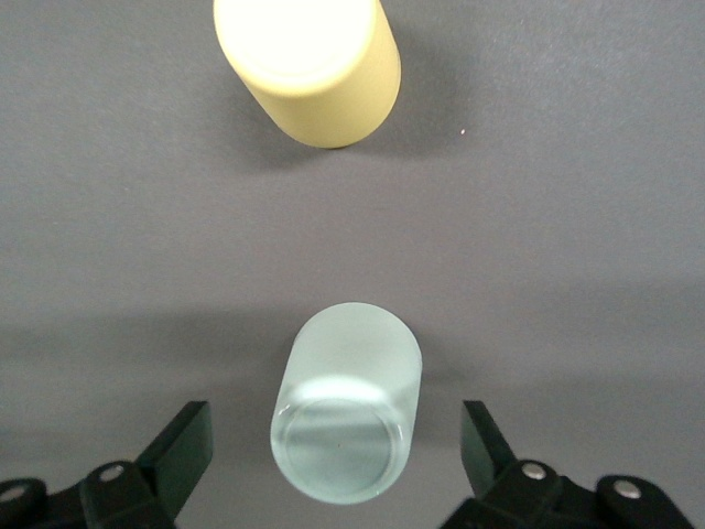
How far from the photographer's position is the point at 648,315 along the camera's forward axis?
0.779 feet

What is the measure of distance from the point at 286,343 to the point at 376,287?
62 mm

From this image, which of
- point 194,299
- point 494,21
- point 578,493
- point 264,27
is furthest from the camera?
point 194,299

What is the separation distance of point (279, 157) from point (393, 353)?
12.3 cm

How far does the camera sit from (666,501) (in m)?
0.093

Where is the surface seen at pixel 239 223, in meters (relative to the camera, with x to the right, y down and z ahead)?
(-0.065, -0.024, 0.241)

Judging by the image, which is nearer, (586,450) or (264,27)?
(264,27)

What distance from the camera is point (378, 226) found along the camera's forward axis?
0.238 m

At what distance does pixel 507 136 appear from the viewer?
0.226 meters

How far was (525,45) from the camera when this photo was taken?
219mm

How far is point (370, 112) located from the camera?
19.9 centimetres

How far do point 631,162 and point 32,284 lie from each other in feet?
1.144

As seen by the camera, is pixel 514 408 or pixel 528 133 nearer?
pixel 528 133

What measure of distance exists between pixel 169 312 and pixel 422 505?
0.641 ft

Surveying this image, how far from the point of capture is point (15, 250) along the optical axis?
9.86 inches

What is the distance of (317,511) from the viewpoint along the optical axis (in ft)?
0.881

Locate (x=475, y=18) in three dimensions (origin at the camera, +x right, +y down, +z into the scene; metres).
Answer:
(0.062, -0.128, 0.218)
